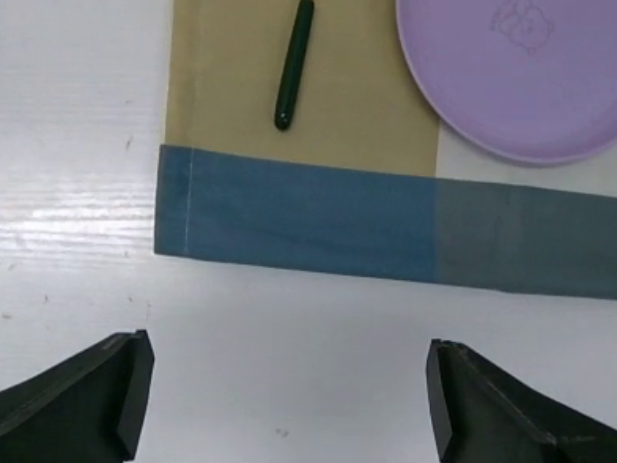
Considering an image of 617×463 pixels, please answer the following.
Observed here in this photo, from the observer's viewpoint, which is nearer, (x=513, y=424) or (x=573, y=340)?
(x=513, y=424)

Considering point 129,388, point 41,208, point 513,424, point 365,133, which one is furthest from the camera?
point 365,133

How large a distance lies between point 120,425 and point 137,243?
0.269m

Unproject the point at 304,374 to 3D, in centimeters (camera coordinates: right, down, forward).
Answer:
(-0.3, 9.5, 40.5)

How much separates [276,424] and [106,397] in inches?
11.45

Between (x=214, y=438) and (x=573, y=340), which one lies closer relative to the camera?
(x=214, y=438)

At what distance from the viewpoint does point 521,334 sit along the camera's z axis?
0.428 m

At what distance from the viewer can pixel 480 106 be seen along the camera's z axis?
42.3 cm

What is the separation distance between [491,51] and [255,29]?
15.9cm

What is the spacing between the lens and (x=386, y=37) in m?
0.418

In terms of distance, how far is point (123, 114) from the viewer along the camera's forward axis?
394 mm

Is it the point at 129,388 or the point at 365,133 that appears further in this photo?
the point at 365,133

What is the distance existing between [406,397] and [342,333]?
0.210 ft

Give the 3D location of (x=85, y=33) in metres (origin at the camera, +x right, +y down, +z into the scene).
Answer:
(-0.138, -0.122, 0.392)

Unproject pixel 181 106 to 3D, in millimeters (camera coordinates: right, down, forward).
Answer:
(-80, -78, 397)

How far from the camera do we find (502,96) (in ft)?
1.398

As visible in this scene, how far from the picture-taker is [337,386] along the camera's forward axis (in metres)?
0.408

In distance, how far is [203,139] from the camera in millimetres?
398

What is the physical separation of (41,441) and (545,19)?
43.2 centimetres

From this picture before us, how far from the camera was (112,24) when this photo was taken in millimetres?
395

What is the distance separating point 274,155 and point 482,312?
0.177m

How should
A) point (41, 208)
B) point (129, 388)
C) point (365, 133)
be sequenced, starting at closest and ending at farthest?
point (129, 388)
point (41, 208)
point (365, 133)

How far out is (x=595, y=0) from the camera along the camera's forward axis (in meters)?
0.438
